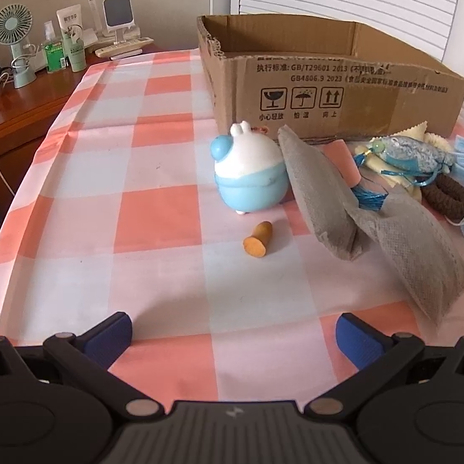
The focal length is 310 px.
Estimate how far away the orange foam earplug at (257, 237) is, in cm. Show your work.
Real size ≈ 2.2 cm
Edge pixels: (251, 256), (263, 221)
Apparent size = √((263 - 251)² + (256 - 221)²) = 37 px
Depth = focal length · real size / apparent size = 310 · 2.2 / 37 = 18.4 cm
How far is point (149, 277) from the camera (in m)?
0.170
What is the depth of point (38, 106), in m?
0.447
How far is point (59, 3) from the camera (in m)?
0.573
